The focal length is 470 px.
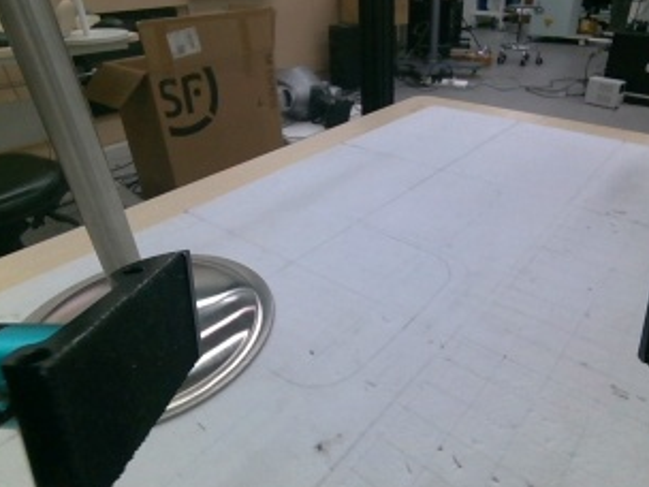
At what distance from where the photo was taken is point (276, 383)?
23.9cm

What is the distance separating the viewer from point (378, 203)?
0.40 m

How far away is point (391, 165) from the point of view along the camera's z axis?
47.2 centimetres

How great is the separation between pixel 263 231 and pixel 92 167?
0.16 m

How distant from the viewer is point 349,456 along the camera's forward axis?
20.0cm

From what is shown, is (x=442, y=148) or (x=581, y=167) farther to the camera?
(x=442, y=148)

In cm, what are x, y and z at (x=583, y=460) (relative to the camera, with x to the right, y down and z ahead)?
(11.0, 9.2, 18.5)

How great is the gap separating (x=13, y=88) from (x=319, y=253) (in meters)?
1.84

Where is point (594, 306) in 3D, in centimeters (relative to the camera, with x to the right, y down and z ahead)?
(16.4, 3.8, 26.5)

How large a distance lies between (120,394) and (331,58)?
350.5cm

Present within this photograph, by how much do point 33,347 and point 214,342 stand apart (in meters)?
0.20

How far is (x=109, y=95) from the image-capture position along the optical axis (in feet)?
5.37

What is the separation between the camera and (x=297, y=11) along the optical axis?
3.19 metres

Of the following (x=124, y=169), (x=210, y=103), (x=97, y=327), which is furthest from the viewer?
(x=124, y=169)

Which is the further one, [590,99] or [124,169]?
[590,99]

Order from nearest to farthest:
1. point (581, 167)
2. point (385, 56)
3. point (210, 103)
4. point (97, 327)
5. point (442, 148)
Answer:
point (97, 327) < point (581, 167) < point (442, 148) < point (385, 56) < point (210, 103)

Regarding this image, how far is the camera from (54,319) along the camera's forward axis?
0.29 meters

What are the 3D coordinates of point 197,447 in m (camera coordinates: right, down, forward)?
(-0.056, 0.090, 0.211)

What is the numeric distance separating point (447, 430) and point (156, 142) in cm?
168.2

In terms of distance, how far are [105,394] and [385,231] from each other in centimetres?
30.2

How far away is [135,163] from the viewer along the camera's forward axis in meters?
1.87

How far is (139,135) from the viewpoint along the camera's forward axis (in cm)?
174.6

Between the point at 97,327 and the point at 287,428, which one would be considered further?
the point at 287,428
